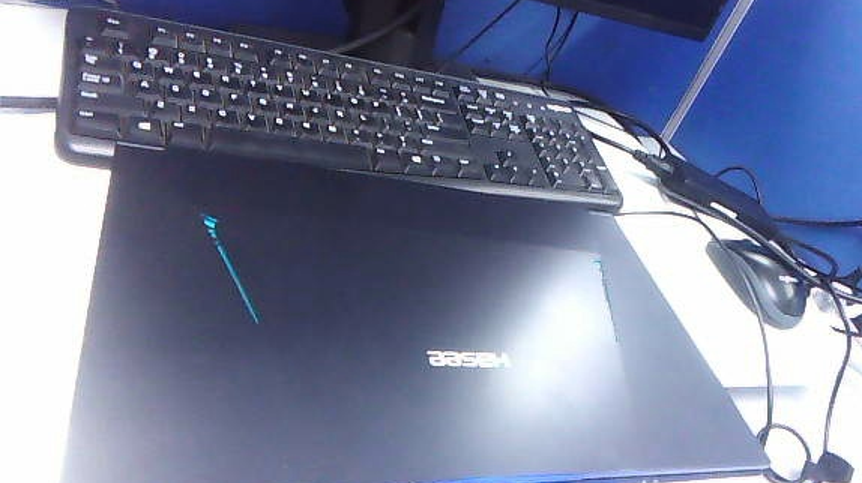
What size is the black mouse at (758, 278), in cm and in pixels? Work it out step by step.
True size ≈ 9.9 cm
Opposite edges: (711, 242), (803, 314)
Size in pixels = √((803 - 711)² + (314 - 242)²) = 117 px
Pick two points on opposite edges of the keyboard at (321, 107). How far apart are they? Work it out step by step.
True size ≈ 43.3 cm
Opposite edges: (61, 83), (586, 132)
Size in pixels = √((586 - 61)² + (132 - 83)²) = 527 px
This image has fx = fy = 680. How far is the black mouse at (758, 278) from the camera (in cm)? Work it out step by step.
Depth = focal length × true size / size in pixels = 680 × 9.9 / 117 = 57.5 cm
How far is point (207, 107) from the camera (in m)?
0.461
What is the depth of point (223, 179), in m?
0.401
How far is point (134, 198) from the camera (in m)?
0.362
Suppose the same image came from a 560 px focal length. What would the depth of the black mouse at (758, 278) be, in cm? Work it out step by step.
Depth = focal length × true size / size in pixels = 560 × 9.9 / 117 = 47.4 cm
